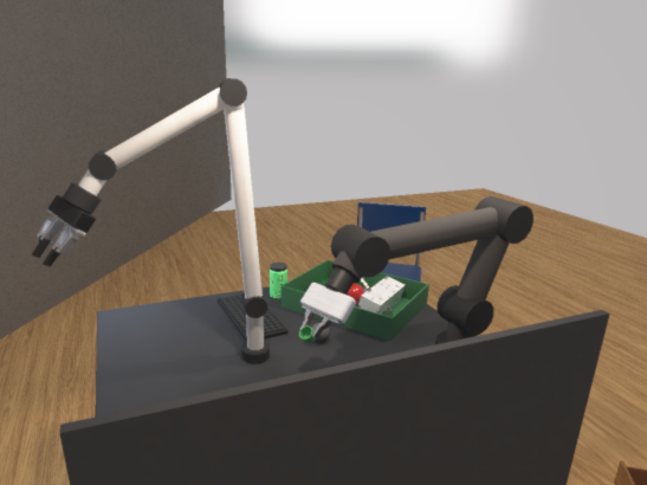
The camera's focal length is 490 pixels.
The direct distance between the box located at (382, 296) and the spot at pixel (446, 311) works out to 0.26 m.
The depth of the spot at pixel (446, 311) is 1.35 m.
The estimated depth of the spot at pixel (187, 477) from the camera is 0.77 m.
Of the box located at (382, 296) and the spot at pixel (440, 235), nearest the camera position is the spot at pixel (440, 235).
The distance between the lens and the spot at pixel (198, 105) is 1.09 m.
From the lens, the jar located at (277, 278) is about 1.66 m away.
